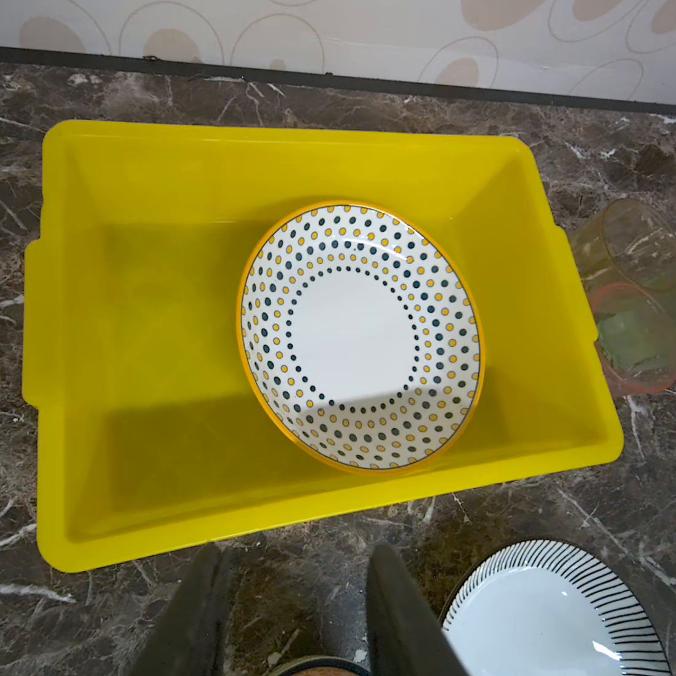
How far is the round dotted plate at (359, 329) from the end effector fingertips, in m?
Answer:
0.261 m
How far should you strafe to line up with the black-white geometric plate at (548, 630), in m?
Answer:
0.199 m right
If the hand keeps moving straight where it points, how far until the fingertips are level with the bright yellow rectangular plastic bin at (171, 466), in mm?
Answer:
172 mm
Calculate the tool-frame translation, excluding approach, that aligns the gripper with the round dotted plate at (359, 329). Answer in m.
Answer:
0.057 m right / 0.061 m down
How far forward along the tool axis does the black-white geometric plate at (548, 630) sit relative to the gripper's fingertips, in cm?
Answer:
12.7 cm
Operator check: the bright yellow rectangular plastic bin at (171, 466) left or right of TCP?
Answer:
Left
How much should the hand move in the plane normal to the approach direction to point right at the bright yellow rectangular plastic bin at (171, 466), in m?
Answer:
0.088 m left / 0.127 m down
